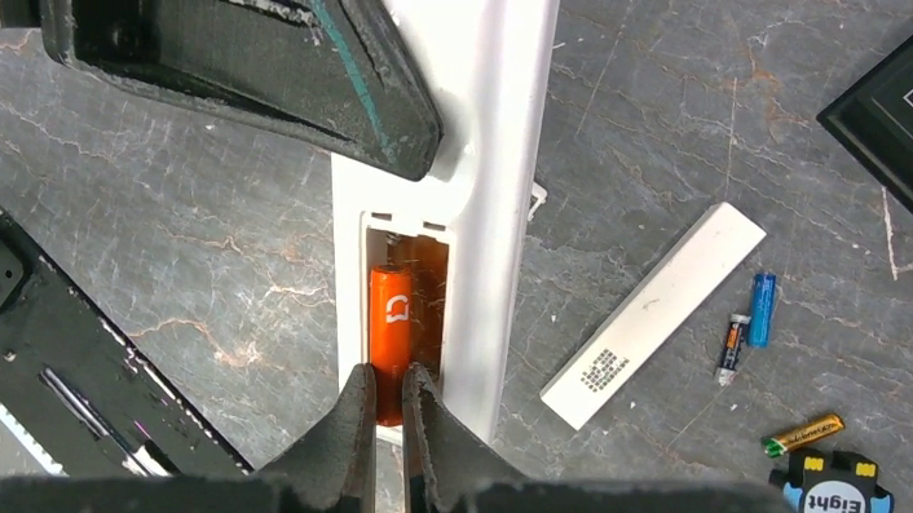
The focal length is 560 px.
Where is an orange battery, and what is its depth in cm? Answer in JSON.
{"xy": [392, 324], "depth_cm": 14.0}
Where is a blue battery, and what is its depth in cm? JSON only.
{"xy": [763, 309], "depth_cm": 31.8}
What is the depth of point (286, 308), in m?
0.390
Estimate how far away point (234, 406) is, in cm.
40.4
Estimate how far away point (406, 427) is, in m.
0.112
